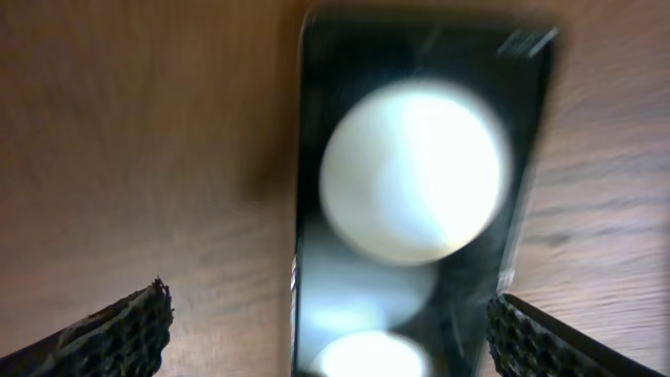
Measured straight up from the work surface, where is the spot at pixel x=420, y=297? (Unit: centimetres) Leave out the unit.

0.0

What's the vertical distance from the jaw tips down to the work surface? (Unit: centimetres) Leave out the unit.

2.6

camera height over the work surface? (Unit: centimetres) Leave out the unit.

10.8

